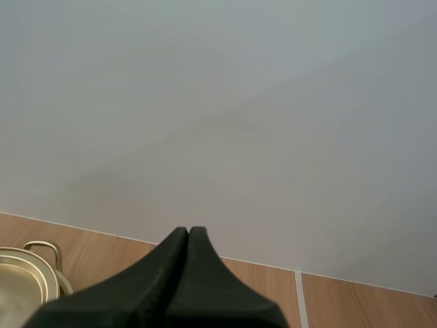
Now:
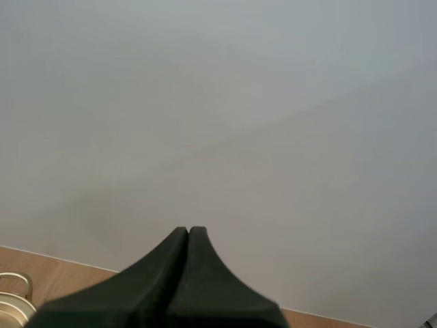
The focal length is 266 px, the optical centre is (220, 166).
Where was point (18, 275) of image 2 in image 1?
[47, 243]
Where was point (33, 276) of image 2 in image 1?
[62, 244]
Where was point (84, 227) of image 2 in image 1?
[105, 197]
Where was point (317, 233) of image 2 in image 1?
[341, 197]
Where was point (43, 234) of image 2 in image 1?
[67, 205]
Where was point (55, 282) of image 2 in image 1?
[82, 250]
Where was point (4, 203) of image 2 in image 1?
[28, 176]
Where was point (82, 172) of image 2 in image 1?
[98, 142]
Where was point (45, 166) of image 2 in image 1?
[62, 137]
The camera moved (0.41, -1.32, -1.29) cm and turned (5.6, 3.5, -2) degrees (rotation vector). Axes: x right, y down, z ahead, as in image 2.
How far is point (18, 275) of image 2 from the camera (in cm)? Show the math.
Match in image 1: (47, 243)
Lens distortion: small
With the camera's turn undone = (47, 243) rotated by (-5.6, -3.5, 2) degrees = (13, 269)
Parallax in y = 269 − 275 = -6 px, too small to triangulate
Depth ≈ 35.2 cm
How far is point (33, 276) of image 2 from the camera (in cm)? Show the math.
Match in image 1: (62, 244)
Lens distortion: small
With the camera's turn undone = (62, 244) rotated by (-5.6, -3.5, 2) degrees = (30, 271)
Parallax in y = 271 − 276 = -5 px, too small to triangulate
Depth ≈ 44.8 cm
